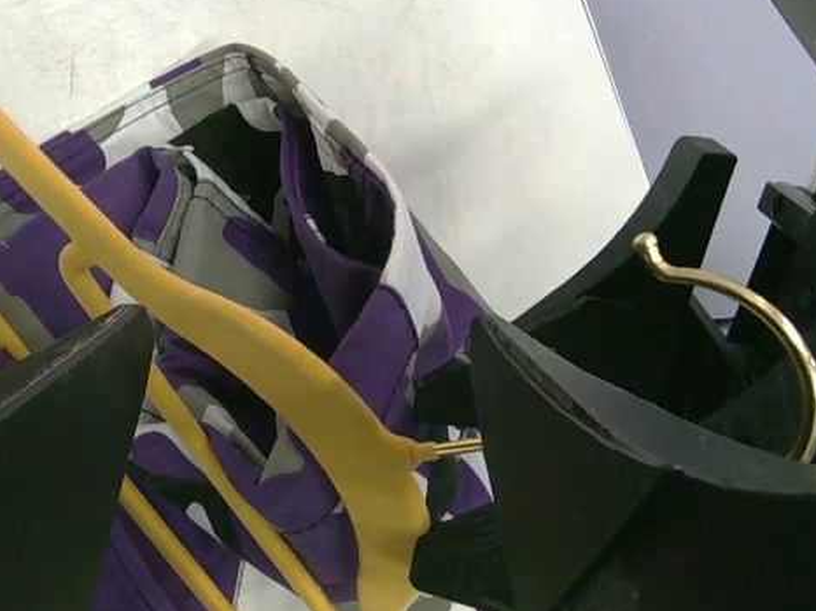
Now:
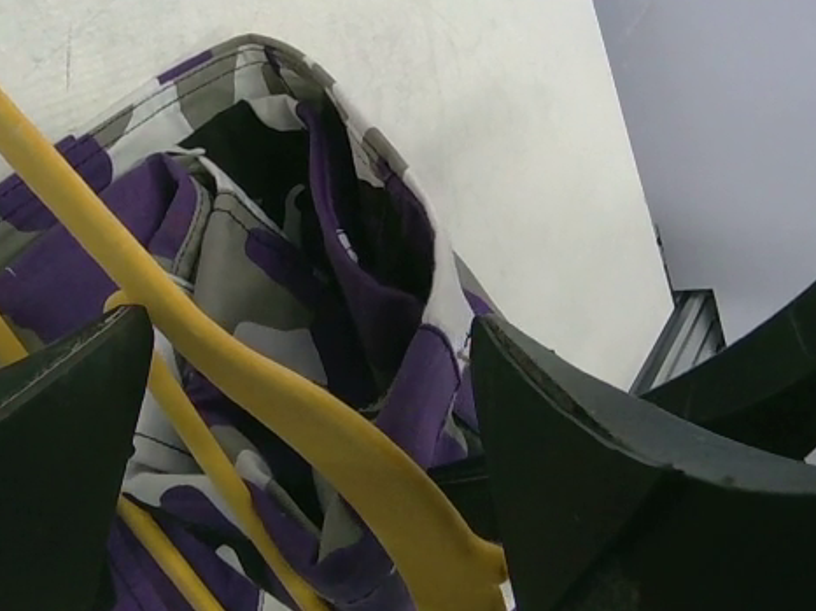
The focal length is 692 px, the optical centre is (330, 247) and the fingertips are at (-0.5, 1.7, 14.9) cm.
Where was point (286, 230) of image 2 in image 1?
[273, 224]
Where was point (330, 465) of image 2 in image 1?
[280, 397]
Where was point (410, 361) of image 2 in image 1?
[365, 316]
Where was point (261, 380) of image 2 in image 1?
[219, 320]
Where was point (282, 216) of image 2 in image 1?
[270, 212]
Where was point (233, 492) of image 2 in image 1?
[191, 434]
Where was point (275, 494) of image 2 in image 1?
[237, 439]
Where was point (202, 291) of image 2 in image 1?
[180, 269]
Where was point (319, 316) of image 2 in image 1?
[299, 300]
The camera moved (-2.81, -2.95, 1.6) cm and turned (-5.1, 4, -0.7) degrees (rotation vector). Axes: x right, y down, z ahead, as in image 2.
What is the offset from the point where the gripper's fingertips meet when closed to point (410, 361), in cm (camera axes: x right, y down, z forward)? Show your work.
In image 1: (365, 316)
Lens distortion: small
Corrected for the turn = (365, 316) rotated by (5.1, -4, 0.7) degrees = (316, 254)
Shift in y = 254 - 361 = -107 px
Pixels from centre = 254 - 247 = 7 px
Depth = (focal length * move down - pixels from centre * move ahead) / shift = (692 * (-2.95) - 7 * 1.6) / (-107) = (-2041.4 - 11.2) / (-107) = -2052.6 / (-107) = 19.2 cm
Right of the camera = (x - centre x) * depth / focal length = (410 - 330) * 19.2 / 692 = 2.2 cm
Down from the camera = (y - centre y) * depth / focal length = (361 - 247) * 19.2 / 692 = 3.2 cm
Offset = (right, down, depth) - fingertips = (2.2, 3.2, 19.2) - (-0.5, 1.7, 14.9) = (2.7, 1.5, 4.3) cm
Would the fingertips close on that exact spot? no
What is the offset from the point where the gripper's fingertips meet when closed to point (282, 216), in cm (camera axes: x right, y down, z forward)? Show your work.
In image 1: (270, 212)
Lens distortion: small
Corrected for the turn = (270, 212) rotated by (5.1, -4, 0.7) degrees = (221, 148)
Shift in y = 148 - 216 = -68 px
Pixels from centre = 148 - 247 = -99 px
Depth = (focal length * move down - pixels from centre * move ahead) / shift = (692 * (-2.95) - (-99) * 1.6) / (-68) = (-2041.4 - (-158.4)) / (-68) = -1883 / (-68) = 27.7 cm
Right of the camera = (x - centre x) * depth / focal length = (282 - 330) * 27.7 / 692 = -1.9 cm
Down from the camera = (y - centre y) * depth / focal length = (216 - 247) * 27.7 / 692 = -1.2 cm
Offset = (right, down, depth) - fingertips = (-1.9, -1.2, 27.7) - (-0.5, 1.7, 14.9) = (-1.4, -2.9, 12.8) cm
Would the fingertips close on that exact spot? no
